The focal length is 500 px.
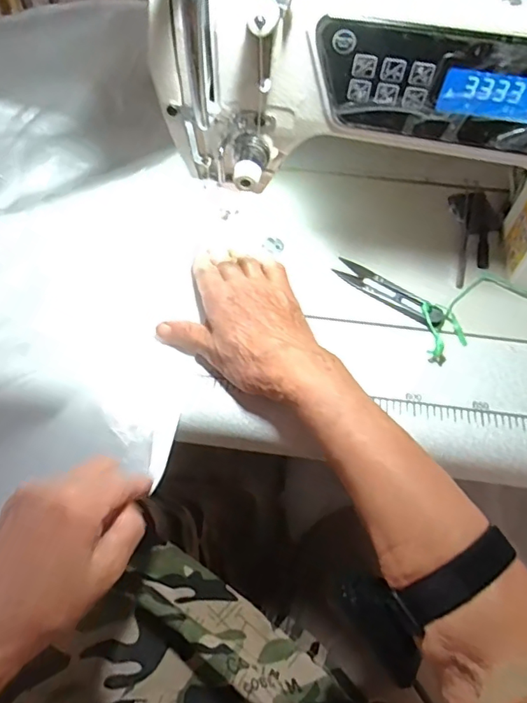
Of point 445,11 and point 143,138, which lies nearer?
point 445,11

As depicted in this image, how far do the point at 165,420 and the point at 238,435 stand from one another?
5.5 centimetres

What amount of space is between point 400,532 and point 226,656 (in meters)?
0.208

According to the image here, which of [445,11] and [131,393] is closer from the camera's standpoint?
[445,11]

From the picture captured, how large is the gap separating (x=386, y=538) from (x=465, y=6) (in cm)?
29.2

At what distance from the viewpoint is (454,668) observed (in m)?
0.278

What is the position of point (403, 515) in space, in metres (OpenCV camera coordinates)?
(0.082, 0.096, 0.296)

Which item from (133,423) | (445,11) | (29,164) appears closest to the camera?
(445,11)

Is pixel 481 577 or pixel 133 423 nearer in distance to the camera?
pixel 481 577

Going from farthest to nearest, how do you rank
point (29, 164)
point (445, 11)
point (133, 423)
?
point (29, 164) → point (133, 423) → point (445, 11)

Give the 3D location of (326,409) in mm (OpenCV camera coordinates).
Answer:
(40, 37, 323)

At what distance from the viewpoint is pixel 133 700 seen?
1.399 feet

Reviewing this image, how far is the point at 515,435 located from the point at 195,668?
330mm

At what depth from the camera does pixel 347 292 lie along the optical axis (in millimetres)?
423

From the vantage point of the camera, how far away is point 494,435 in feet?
1.187

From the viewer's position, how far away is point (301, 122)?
1.040 ft

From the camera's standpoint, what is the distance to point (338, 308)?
41.3 centimetres

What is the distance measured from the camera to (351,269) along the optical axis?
437 millimetres

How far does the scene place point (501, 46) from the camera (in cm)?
25.7

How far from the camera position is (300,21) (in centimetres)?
26.9

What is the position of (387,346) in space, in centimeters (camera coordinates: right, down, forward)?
(9.8, -0.4, 39.9)

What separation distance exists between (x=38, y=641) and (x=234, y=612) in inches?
9.31

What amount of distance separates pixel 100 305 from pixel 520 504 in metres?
0.551
